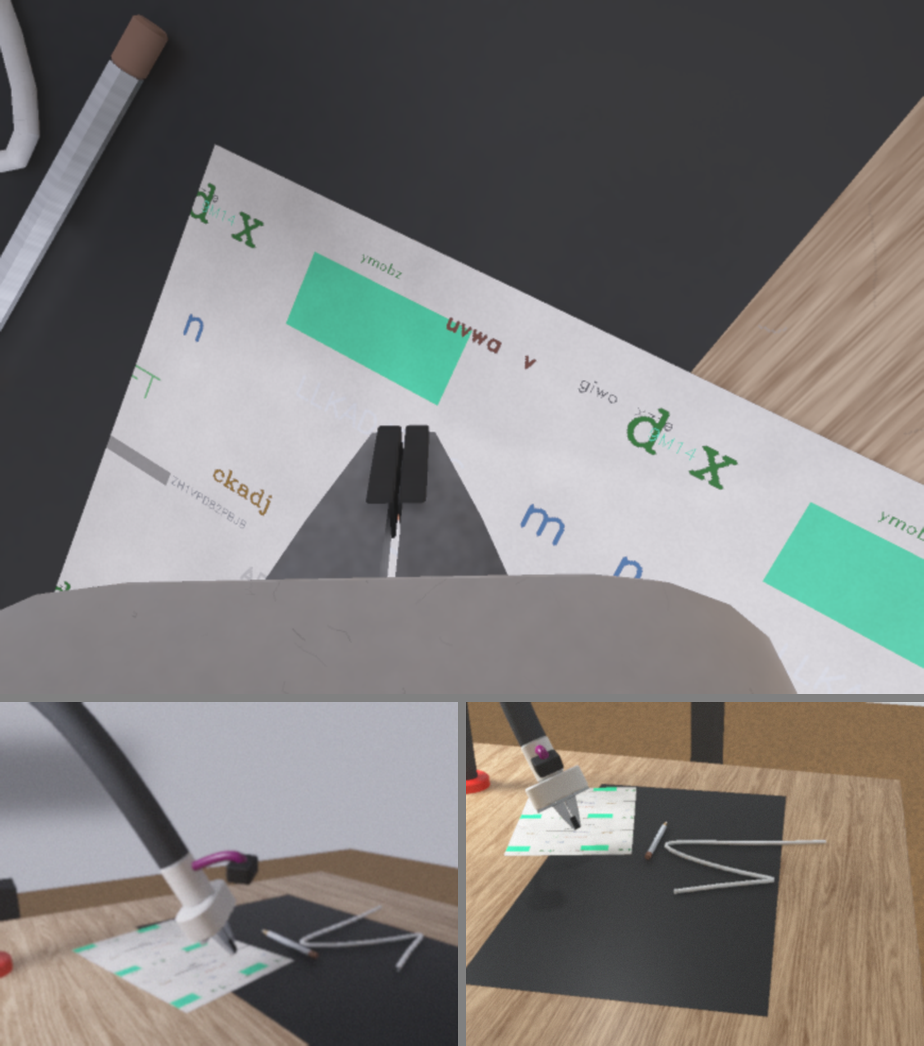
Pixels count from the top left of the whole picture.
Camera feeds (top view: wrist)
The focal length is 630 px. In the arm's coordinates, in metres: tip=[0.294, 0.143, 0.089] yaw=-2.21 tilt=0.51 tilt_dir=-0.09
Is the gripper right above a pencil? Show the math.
Pencil: pixel (78, 157)
Going straight down, the gripper lands at: (448, 416)
Offset right in the picture ≈ -0.103 m
Offset up in the picture ≈ 0.070 m
Picture right, in the arm's axes = (cos(yaw), sin(yaw)) = (cos(-2.21), sin(-2.21)) = (-0.597, -0.803)
Picture up, in the arm's axes = (-sin(yaw), cos(yaw)) = (0.803, -0.597)
Move = offset right × picture right + offset up × picture up = -0.103 × (-0.597, -0.803) + 0.070 × (0.803, -0.597) = (0.118, 0.041) m
Target = tip + move = (0.294, 0.143) + (0.118, 0.041) = (0.412, 0.184) m
Distance to move = √(0.118² + 0.041²) = 0.125 m
Lined up (within 0.02 m)? 0.125 ≥ 0.02, so no
